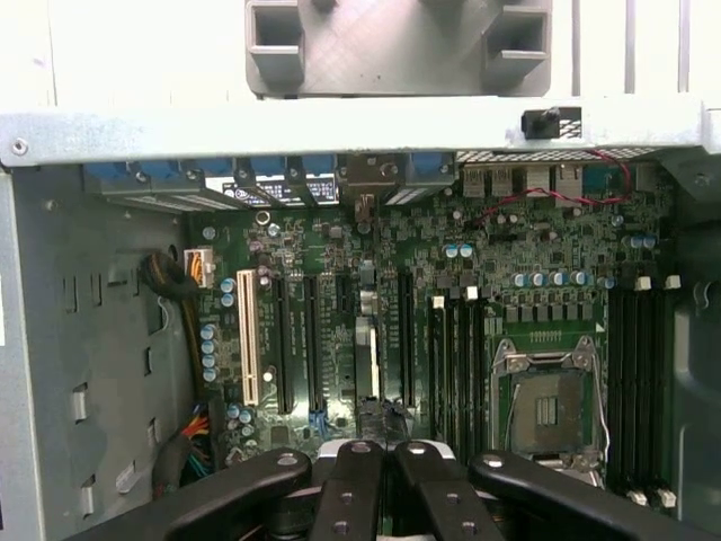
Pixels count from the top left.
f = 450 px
depth from camera for the spot at x=648, y=387
A) 651 mm
B) 1399 mm
C) 303 mm
D) 3006 mm
Answer: C
depth from camera for the spot at x=136, y=222
A) 46 mm
B) 102 mm
C) 21 mm
D) 224 mm
Answer: D
depth from camera for the spot at x=419, y=507
A) 170 mm
B) 84 mm
C) 41 mm
Answer: B
depth from camera for the spot at x=505, y=27
A) 274 mm
B) 144 mm
Answer: A
depth from camera for the spot at x=59, y=299
A) 244 mm
B) 162 mm
C) 366 mm
Answer: B
depth from camera for the spot at x=505, y=293
A) 507 mm
B) 296 mm
C) 869 mm
Answer: B
